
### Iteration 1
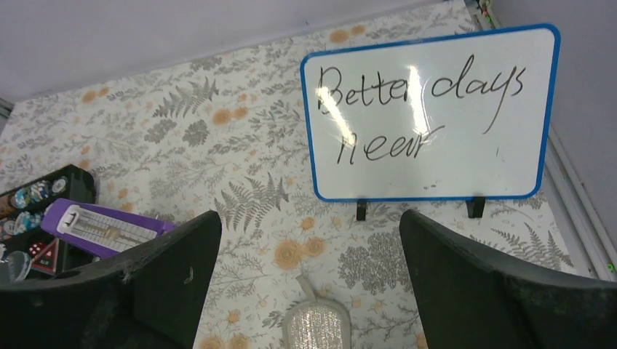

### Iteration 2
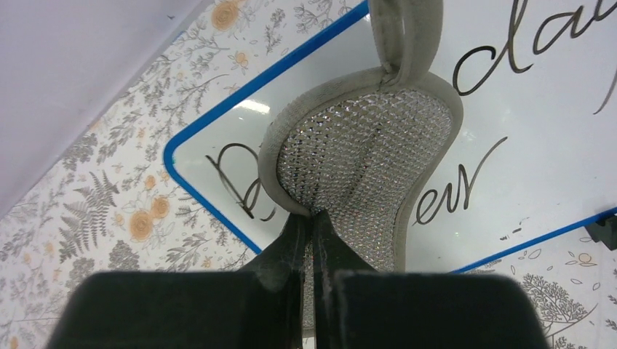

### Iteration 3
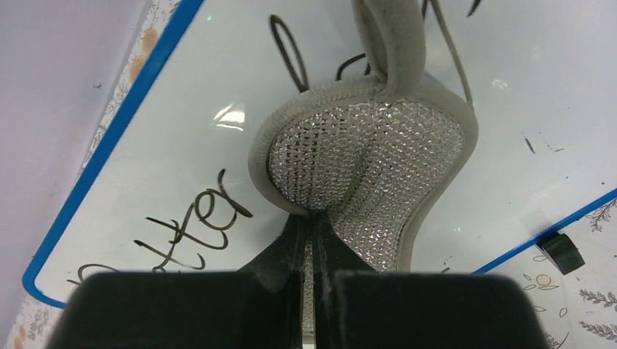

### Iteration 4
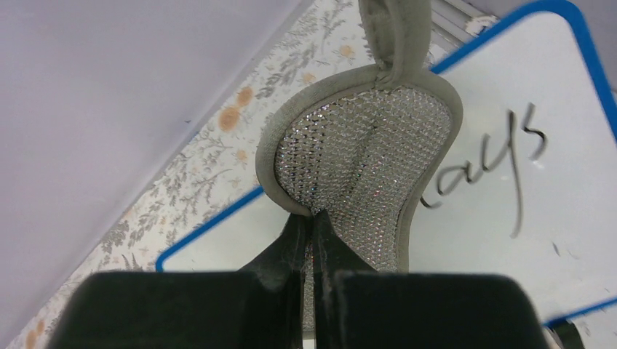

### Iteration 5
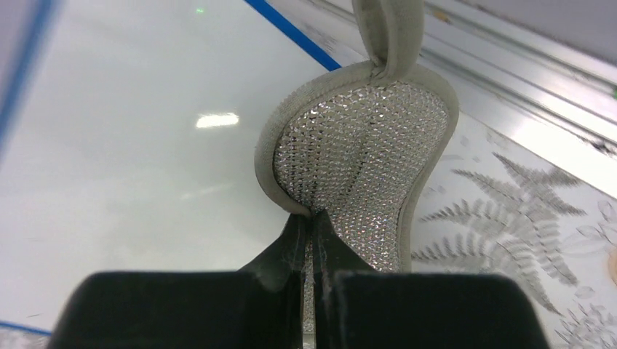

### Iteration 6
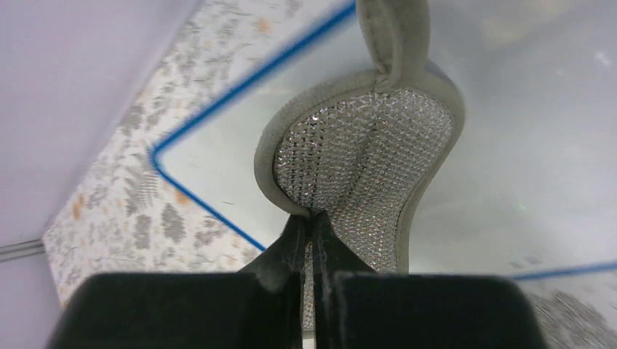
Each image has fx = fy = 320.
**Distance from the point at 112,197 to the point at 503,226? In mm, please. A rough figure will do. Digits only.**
609

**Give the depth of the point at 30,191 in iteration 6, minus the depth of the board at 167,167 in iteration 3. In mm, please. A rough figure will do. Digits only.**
485

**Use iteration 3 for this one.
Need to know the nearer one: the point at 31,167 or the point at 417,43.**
point at 417,43

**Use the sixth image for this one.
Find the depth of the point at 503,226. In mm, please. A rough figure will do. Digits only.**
179

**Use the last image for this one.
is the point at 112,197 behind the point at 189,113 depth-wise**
yes

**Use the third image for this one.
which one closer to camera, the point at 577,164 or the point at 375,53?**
point at 375,53

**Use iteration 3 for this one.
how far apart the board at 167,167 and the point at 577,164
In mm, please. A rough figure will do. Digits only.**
181

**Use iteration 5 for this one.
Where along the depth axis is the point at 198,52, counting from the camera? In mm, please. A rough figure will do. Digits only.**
149

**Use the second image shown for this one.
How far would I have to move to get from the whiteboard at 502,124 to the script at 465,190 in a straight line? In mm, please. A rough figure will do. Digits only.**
48

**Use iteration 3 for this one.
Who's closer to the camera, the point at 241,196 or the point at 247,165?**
point at 247,165

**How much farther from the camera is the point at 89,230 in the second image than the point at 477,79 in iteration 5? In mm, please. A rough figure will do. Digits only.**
224

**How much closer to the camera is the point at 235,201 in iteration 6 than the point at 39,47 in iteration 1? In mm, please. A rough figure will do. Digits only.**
471

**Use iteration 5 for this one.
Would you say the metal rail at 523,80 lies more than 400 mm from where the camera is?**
no

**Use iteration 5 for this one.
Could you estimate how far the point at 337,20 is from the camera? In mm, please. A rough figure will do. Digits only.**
277

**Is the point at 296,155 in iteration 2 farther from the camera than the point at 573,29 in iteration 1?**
no

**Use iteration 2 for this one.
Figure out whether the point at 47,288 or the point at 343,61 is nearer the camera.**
point at 343,61

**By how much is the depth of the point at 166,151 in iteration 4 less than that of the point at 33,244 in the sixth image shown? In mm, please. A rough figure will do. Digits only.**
284

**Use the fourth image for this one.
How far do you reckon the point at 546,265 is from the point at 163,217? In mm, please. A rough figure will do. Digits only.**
480

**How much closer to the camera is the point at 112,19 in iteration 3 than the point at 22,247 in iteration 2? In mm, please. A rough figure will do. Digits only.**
133

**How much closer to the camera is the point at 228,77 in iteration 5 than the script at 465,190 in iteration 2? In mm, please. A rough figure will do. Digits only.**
46

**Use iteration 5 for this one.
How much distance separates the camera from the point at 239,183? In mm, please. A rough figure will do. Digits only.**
194

